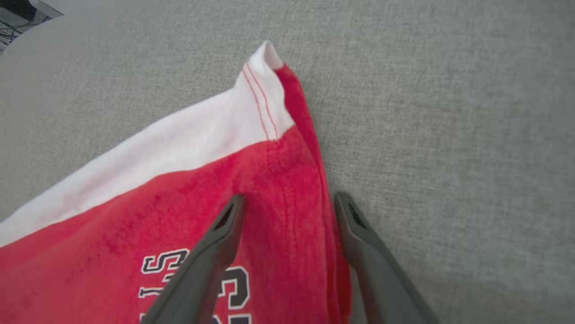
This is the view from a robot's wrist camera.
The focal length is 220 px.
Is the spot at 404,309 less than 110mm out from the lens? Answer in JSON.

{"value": true}

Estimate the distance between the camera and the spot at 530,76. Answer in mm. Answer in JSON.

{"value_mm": 80}

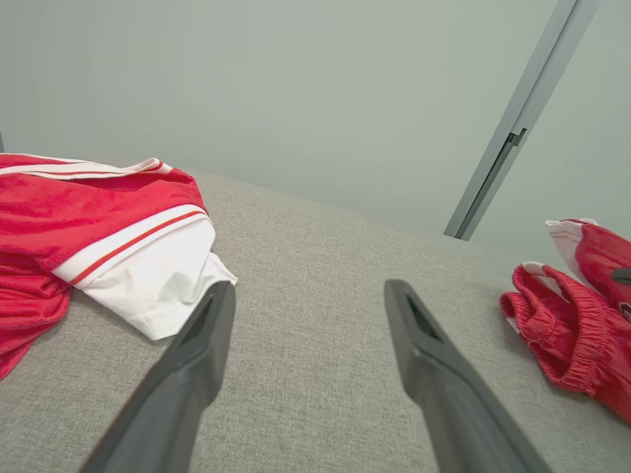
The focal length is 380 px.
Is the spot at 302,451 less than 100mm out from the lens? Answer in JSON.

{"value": false}

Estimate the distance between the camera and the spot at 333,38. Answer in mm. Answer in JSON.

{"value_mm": 650}

